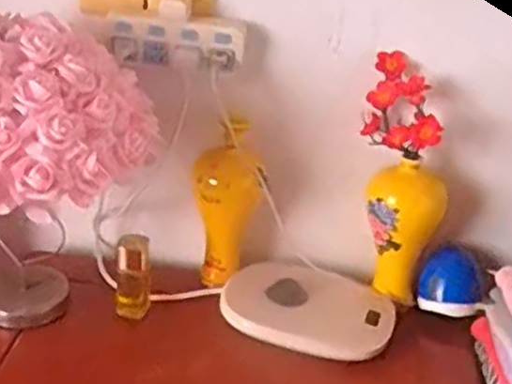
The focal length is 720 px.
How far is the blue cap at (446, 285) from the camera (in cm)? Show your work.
Endpoints: (451, 244), (451, 317)
Real size ≈ 9.8 cm
Apparent size = 317 − 244 = 73 px
Depth = focal length × real size / apparent size = 720 × 9.8 / 73 = 96.7 cm
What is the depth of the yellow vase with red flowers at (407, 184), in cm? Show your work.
Endpoints: (397, 49), (409, 305)
Real size ≈ 33.8 cm
Apparent size = √((409 − 397)² + (305 − 49)²) = 256 px
Depth = focal length × real size / apparent size = 720 × 33.8 / 256 = 95.1 cm
